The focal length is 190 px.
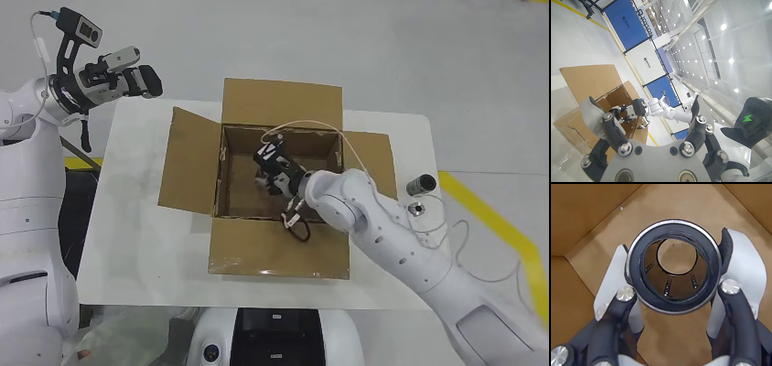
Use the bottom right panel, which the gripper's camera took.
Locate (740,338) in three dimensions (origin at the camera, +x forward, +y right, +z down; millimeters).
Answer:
(68, 27, 23)

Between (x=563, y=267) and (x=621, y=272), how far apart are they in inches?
6.78

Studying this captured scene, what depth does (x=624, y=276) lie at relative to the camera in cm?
10.1

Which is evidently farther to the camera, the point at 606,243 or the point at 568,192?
the point at 606,243

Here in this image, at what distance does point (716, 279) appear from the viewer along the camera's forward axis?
0.301 feet

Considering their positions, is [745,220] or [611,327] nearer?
[611,327]

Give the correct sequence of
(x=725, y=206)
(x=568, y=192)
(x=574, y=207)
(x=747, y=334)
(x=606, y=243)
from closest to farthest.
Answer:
1. (x=747, y=334)
2. (x=568, y=192)
3. (x=574, y=207)
4. (x=725, y=206)
5. (x=606, y=243)

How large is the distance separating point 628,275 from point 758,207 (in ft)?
0.54

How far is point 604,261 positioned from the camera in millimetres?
249

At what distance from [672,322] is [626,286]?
0.15 meters

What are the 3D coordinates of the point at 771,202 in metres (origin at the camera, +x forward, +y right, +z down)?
(0.157, 0.100, -0.066)

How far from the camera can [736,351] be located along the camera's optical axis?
0.07 metres

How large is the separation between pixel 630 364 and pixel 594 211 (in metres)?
0.19

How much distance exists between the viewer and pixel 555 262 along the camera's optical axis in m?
0.24

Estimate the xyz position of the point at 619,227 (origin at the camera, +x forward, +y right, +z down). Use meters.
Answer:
(0.243, -0.055, -0.060)

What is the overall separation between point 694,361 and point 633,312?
0.18 m

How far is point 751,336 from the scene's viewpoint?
0.07 metres

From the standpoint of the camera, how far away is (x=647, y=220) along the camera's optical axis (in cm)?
23.6

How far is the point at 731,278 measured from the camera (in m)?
0.09

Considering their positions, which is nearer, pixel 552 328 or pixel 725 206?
pixel 552 328

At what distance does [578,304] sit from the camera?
8.71 inches

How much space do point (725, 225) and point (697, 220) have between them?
3.5 cm

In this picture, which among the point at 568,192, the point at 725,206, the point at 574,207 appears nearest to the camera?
the point at 568,192
